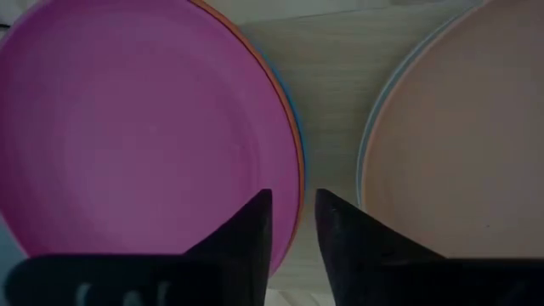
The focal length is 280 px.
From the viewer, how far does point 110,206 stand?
0.17 metres

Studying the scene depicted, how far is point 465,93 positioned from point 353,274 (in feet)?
0.38

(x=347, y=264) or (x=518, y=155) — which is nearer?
(x=347, y=264)

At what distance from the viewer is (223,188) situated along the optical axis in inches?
6.54

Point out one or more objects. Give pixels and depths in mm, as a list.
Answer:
- pink plate [136, 127]: 165 mm

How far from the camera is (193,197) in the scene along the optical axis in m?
0.17

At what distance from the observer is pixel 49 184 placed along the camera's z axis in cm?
16.6

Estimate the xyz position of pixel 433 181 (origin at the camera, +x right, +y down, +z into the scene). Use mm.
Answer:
(84, 14, 144)

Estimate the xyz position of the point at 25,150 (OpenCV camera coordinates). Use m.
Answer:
(-0.146, -0.003, 0.159)

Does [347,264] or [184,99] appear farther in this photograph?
[184,99]

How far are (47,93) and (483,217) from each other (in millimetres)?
252

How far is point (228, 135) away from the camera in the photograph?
0.517 ft

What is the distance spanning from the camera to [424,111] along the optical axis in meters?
0.14

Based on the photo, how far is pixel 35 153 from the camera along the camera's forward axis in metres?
0.16

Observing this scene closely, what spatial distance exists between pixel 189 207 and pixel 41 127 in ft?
0.33

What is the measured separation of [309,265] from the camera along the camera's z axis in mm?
200

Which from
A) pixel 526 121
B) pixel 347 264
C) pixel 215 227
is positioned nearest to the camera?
pixel 347 264

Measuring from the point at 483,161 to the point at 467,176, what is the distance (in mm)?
10
